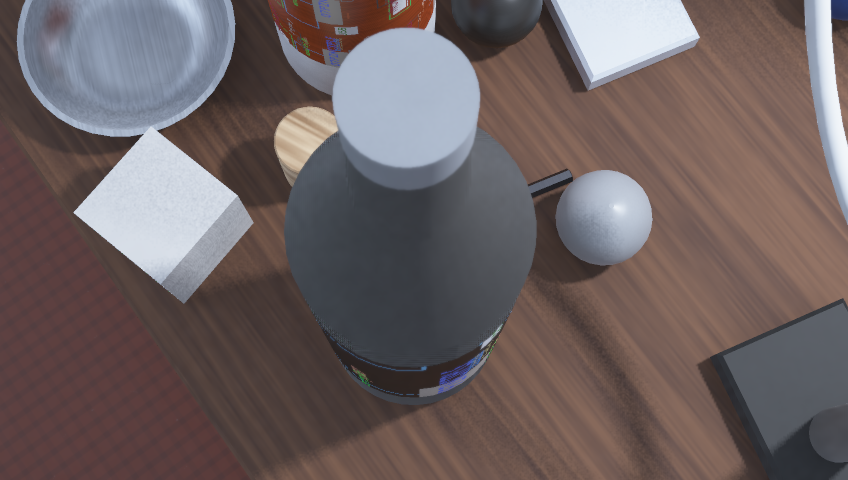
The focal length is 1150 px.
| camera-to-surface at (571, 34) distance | 21.4 inches |
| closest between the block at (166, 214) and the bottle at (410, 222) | the bottle |
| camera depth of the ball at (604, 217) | 19.5 inches |
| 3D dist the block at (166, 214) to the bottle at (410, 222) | 9.3 inches |
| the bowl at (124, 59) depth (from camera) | 21.7 inches |
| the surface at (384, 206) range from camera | 10.5 inches |
